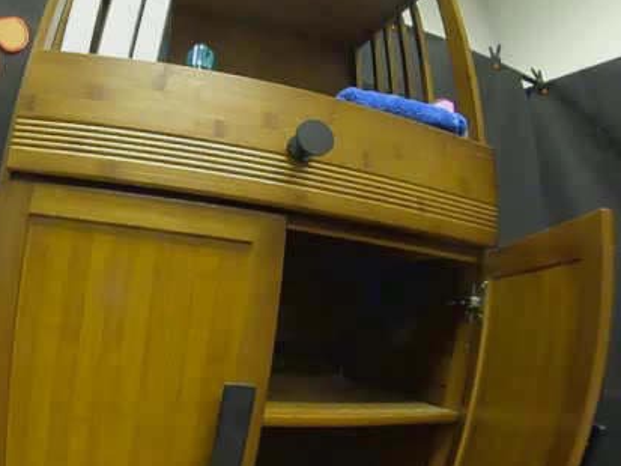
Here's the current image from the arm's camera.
the wooden shoe cabinet at pixel <241, 151> depth ... 453mm
d_depth(the blue cloth at pixel <403, 108>, the round knob at pixel <312, 142>) ... 134mm
estimated depth of pixel <259, 323> ... 452mm
far object pixel <196, 184> vs the inner shelf at pixel <361, 412> ... The inner shelf at pixel <361, 412>
range to pixel <490, 414> ... 493mm
true distance pixel <490, 414> to pixel <486, 230> ... 238mm
lens-to-pixel <471, 169> distance ... 571mm
farther from viewpoint pixel <486, 230> vs pixel <412, 59> ... Pixel <412, 59>
